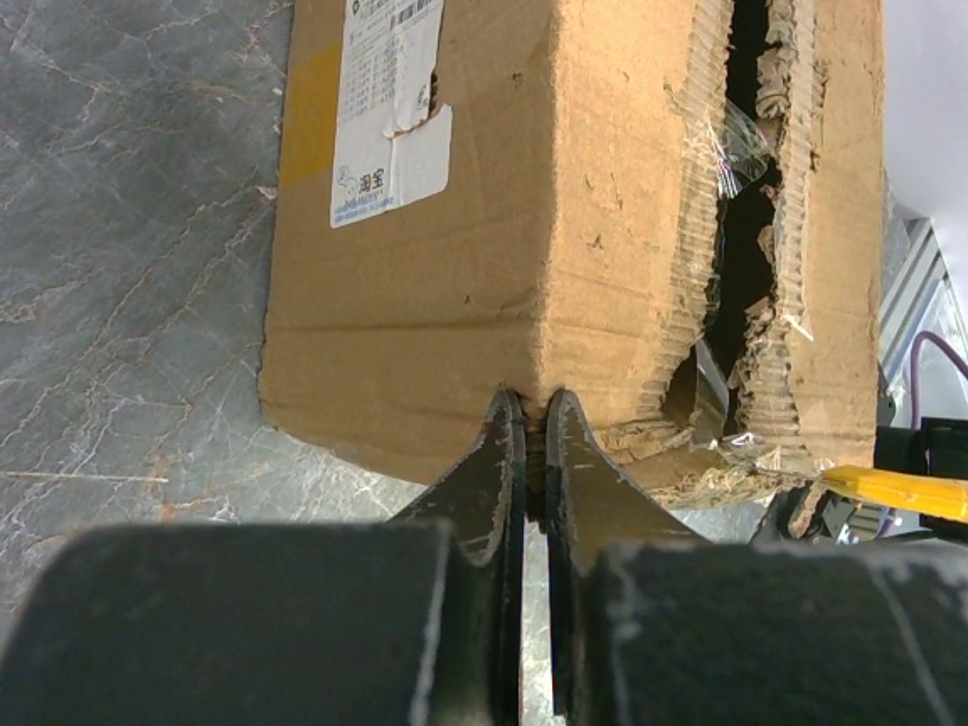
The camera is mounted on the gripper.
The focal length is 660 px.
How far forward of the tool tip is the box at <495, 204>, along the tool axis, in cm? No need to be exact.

3

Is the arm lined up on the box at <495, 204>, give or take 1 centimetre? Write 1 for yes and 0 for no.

0

